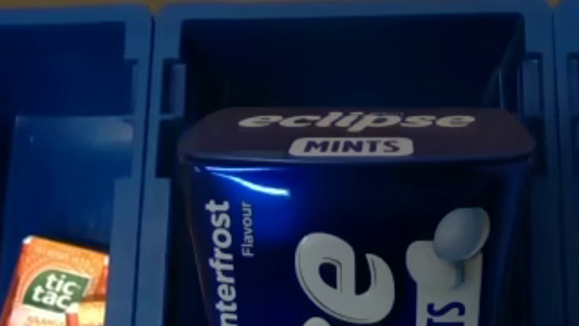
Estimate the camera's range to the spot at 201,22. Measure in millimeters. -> 161
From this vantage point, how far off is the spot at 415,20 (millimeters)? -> 151
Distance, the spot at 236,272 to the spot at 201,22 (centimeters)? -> 10.7
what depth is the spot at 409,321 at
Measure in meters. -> 0.063
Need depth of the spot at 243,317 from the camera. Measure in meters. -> 0.067
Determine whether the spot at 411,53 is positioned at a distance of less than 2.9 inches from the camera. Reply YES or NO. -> NO.
